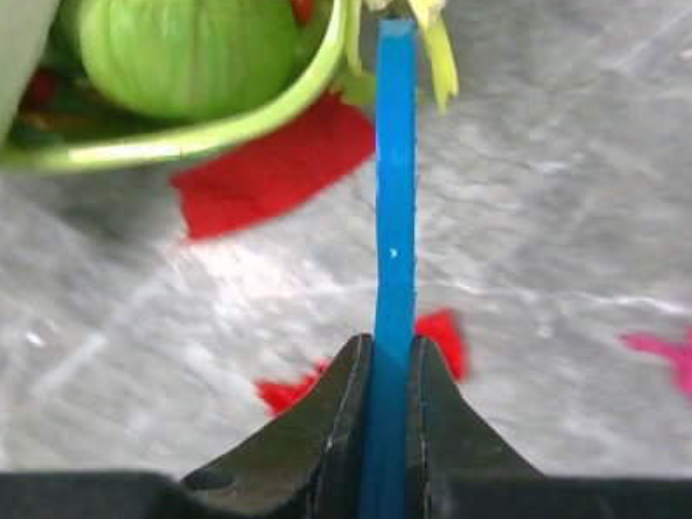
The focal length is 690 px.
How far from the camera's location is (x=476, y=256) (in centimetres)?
35.2

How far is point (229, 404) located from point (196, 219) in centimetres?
10.5

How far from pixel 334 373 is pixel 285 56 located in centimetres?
21.7

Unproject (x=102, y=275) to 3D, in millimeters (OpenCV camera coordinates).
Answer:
(-136, 9, 403)

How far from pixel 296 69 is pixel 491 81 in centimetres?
9.9

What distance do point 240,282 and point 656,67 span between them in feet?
0.79

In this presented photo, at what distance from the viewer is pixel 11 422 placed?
42.9cm

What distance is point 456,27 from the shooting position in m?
0.34

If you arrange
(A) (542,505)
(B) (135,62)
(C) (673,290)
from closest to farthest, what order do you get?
1. (A) (542,505)
2. (B) (135,62)
3. (C) (673,290)

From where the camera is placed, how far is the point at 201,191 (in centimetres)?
37.7

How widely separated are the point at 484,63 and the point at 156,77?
15.7 centimetres

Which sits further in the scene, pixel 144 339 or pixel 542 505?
pixel 144 339

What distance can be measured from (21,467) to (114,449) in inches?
2.50

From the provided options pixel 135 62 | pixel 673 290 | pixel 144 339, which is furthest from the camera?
pixel 144 339

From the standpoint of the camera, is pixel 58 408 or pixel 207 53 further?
pixel 58 408

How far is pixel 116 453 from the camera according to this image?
0.42 m

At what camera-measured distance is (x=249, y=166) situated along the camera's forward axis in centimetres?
37.2

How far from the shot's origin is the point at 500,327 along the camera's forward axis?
0.35 metres

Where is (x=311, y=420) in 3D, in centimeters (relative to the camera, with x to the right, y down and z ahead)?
(-0.5, 2.2, 9.6)

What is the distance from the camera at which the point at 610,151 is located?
0.33 meters

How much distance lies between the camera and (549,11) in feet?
1.08

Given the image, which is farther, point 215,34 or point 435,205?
point 435,205

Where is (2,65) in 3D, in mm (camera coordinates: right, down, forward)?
(-128, -73, 272)
